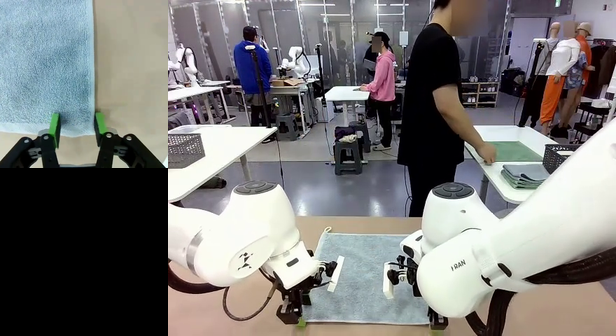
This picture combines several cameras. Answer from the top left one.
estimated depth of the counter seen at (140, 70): 5.3 in
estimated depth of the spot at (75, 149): 6.8 in
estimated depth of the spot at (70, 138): 6.5 in
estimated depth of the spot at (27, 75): 5.5 in
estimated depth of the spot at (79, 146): 6.7 in
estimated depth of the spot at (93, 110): 6.0 in
